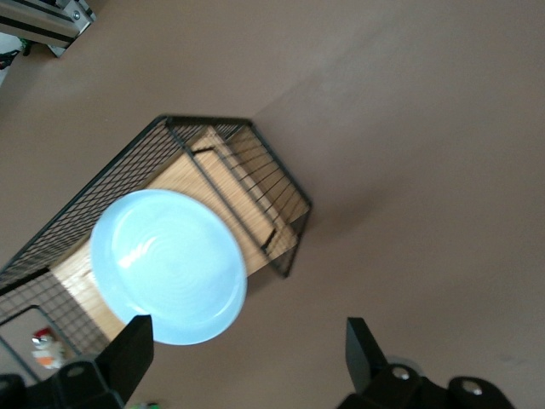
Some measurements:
the pale blue plate located at 167,262 side relative to gripper (left/right) = left
the pale blue plate located at 167,262 distance along gripper axis (mm) = 163
